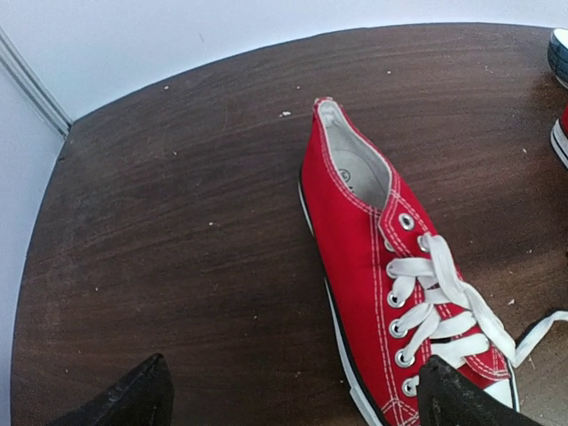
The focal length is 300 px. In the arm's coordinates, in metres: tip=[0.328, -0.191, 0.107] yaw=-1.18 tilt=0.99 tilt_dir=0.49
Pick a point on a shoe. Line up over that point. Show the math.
Shoe: at (405, 308)
Where the gripper would land: (317, 382)
Offset right in the picture ≈ 0.050 m
Offset up in the picture ≈ 0.033 m
Picture right, in the arm's axes = (cos(yaw), sin(yaw)) = (cos(-1.18), sin(-1.18)) = (0.381, -0.925)
Picture up, in the arm's axes = (-sin(yaw), cos(yaw)) = (0.925, 0.381)
Move = offset right × picture right + offset up × picture up = 0.050 × (0.381, -0.925) + 0.033 × (0.925, 0.381) = (0.050, -0.034) m
Goal = tip + move = (0.328, -0.191) + (0.050, -0.034) = (0.378, -0.225) m
Distance to move = √(0.050² + (-0.034)²) = 0.060 m
Lined up already (within 0.02 m)? 0.060 ≥ 0.02, so no
